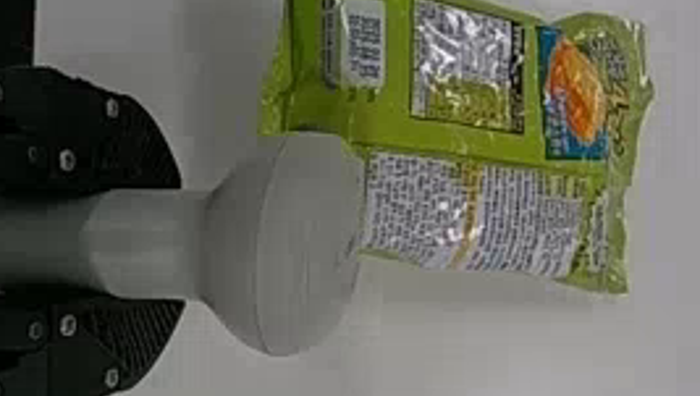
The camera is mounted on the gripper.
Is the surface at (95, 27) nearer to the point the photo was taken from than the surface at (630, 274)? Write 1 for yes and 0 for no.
1
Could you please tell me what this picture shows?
A grey, bulb-shaped object sits between black gripper fingers, next to a shiny green packet with printed labels on a pale surface.
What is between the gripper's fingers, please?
A grey, bulb-shaped object.
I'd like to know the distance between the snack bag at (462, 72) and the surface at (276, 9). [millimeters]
102
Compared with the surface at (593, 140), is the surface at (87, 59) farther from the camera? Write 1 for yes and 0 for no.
0
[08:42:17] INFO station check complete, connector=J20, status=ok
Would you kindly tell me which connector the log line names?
The log line names connector J20.
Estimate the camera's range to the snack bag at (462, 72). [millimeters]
277
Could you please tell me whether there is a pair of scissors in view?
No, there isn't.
